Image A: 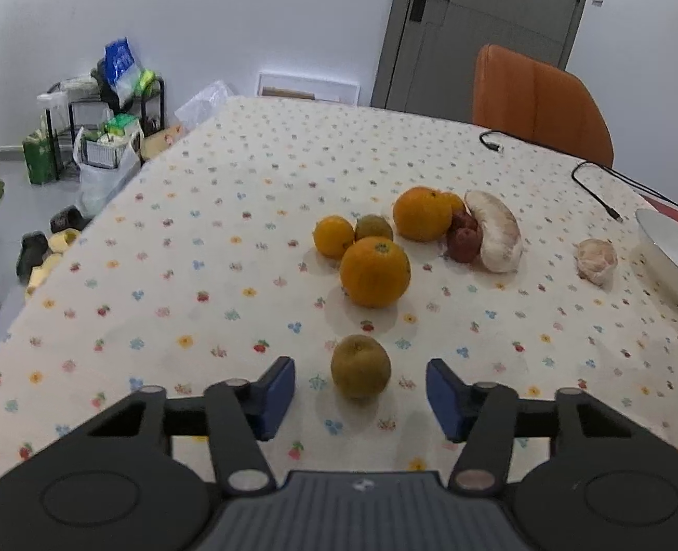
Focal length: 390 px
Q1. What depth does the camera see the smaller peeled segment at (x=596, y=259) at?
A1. 10.7 inches

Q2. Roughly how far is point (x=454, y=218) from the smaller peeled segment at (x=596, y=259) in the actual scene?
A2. 5.2 inches

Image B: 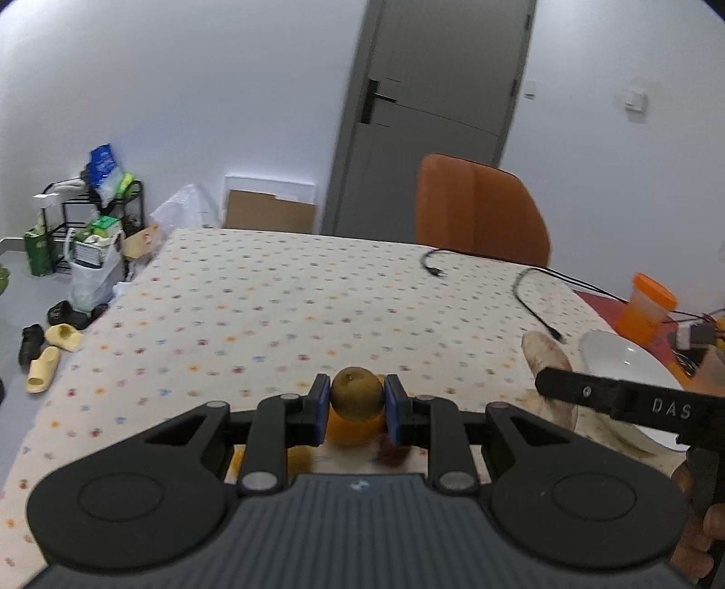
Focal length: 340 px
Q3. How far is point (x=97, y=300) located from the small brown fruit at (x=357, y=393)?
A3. 63.4 inches

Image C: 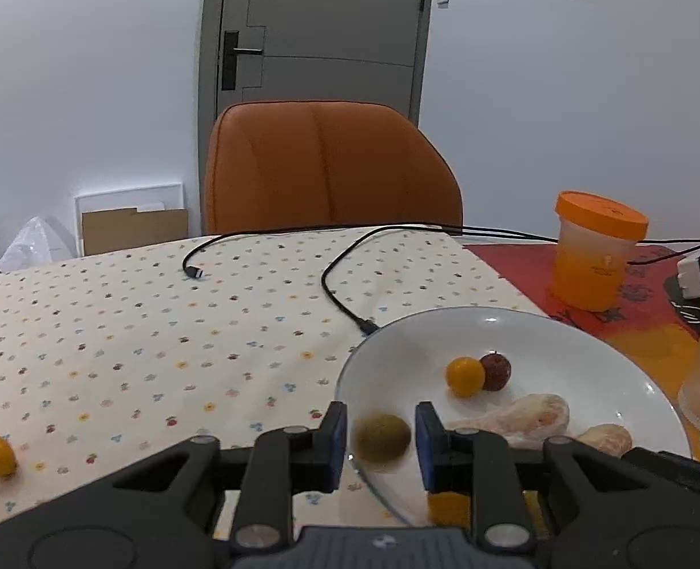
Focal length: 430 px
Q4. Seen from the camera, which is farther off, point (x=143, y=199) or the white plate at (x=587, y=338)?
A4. point (x=143, y=199)

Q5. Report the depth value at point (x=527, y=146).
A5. 42.0 inches

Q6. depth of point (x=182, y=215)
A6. 59.5 inches

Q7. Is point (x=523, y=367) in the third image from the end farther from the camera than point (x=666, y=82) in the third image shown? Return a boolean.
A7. false

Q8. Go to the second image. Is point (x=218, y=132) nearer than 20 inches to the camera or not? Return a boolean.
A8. false

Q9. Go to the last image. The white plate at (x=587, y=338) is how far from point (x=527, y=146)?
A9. 37.9 inches

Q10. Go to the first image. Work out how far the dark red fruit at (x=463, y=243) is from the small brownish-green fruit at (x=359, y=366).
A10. 5.4 inches

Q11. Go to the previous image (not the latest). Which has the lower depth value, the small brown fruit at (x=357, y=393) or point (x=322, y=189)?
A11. the small brown fruit at (x=357, y=393)

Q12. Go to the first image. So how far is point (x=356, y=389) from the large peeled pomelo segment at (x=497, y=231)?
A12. 6.7 inches

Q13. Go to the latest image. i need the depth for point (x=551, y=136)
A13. 38.2 inches

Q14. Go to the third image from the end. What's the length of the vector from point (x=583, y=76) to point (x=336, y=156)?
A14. 63.7 inches

